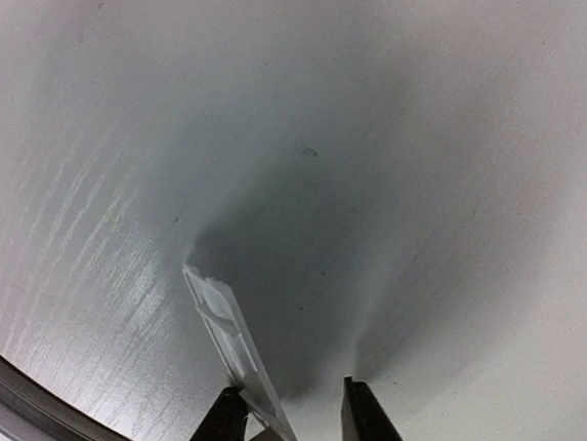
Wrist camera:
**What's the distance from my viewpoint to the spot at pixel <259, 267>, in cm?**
~8.1 cm

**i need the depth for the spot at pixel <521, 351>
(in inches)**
~4.0 in

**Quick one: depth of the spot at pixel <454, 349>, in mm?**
~96 mm

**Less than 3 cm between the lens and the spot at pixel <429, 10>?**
No

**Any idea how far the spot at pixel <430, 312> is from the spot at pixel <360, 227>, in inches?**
~1.4 in

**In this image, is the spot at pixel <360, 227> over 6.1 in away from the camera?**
No

